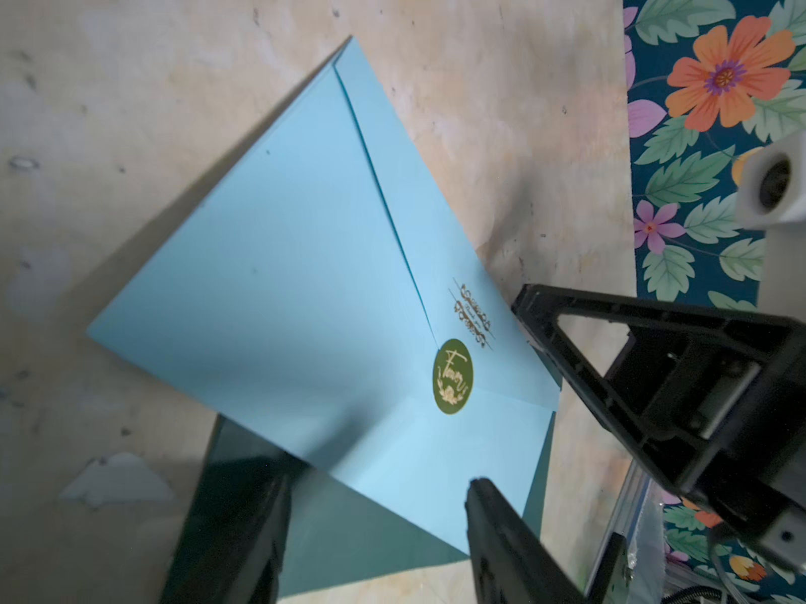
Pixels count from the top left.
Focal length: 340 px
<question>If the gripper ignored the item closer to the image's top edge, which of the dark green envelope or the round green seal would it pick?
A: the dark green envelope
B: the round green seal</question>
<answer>A: the dark green envelope</answer>
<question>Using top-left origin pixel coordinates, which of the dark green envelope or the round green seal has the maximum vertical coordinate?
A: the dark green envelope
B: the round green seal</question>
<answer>A: the dark green envelope</answer>
